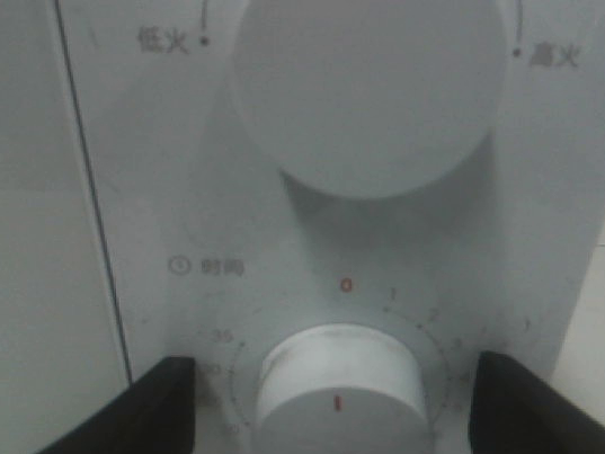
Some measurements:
measured fingertip distance to the timer dial seen at (x=340, y=410): 0.015 meters
